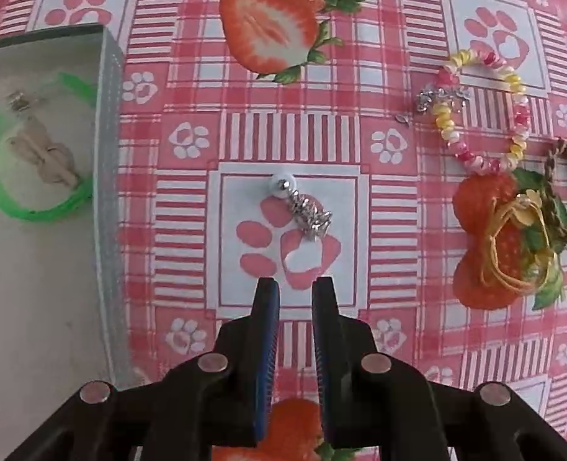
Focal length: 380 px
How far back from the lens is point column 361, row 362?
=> 8.1 cm.
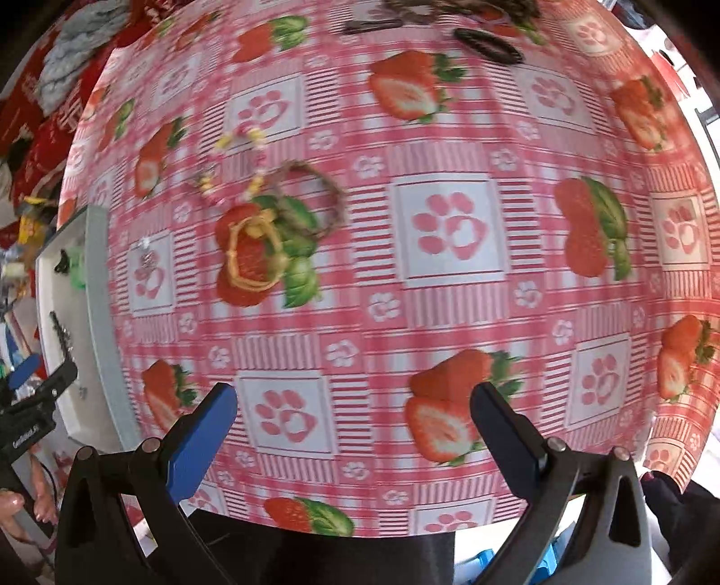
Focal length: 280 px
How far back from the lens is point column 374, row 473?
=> 18.4 cm.
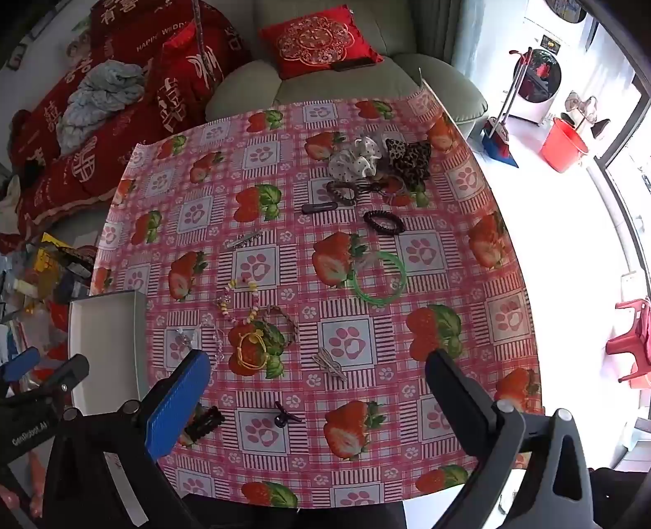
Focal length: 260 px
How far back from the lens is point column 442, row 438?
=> 26.9 cm.
